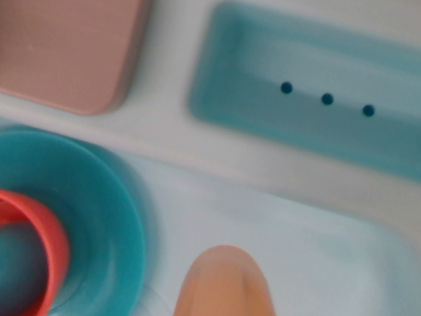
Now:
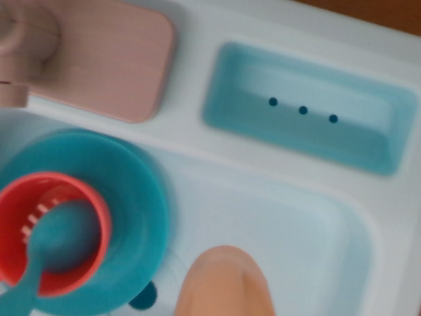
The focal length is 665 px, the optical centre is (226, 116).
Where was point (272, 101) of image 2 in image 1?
[286, 86]
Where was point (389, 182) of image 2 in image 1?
out of view
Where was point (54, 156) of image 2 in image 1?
out of view
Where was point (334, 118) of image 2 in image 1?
[369, 110]
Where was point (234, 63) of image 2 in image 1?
[234, 36]
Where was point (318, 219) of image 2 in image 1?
[347, 245]
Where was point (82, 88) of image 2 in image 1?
[11, 63]
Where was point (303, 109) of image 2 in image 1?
[327, 98]
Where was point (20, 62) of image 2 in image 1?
out of view
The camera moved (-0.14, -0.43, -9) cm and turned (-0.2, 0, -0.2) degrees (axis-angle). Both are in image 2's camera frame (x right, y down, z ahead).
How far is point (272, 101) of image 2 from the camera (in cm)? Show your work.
Match in image 1: (286, 86)
Lens distortion: small
Without the rotation = (286, 86) rotated by (0.2, 0, 0.2) degrees = (286, 84)
Parallax in y = 84 - 101 = -17 px
Pixels from centre = 84 - 116 = -32 px
Depth = (focal length * move down - pixels from centre * move ahead) / parallax = (665 * (-0.43) - (-32) * (-9)) / (-17) = (-285.95 - 288) / (-17) = -573.95 / (-17) = 33.8 cm
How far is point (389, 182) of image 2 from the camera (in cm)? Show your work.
Match in image 1: out of view, so can't triangulate
Depth ≈ 29.8 cm
